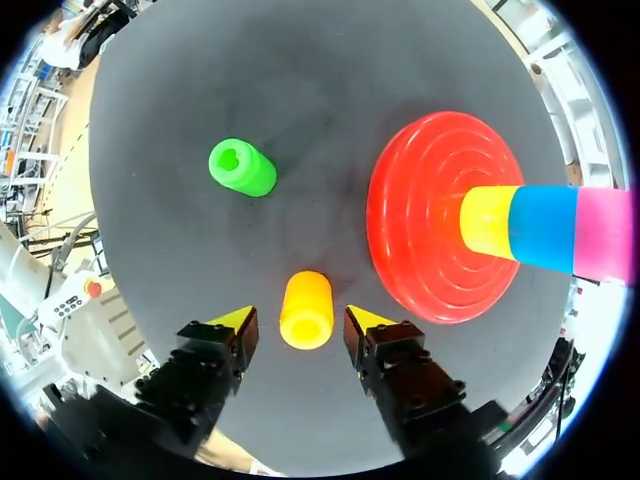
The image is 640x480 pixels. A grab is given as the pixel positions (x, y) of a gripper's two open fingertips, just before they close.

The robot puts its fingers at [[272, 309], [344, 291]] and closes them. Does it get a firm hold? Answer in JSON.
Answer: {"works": true}

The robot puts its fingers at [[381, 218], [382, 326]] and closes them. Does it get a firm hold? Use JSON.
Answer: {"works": false, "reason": "misses"}

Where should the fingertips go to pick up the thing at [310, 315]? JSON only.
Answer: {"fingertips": [[269, 297], [347, 306]]}

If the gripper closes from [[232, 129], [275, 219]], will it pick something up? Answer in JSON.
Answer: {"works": true}

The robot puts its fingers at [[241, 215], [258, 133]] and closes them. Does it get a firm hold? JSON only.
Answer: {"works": true}

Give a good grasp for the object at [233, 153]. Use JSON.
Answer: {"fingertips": [[231, 207], [269, 139]]}

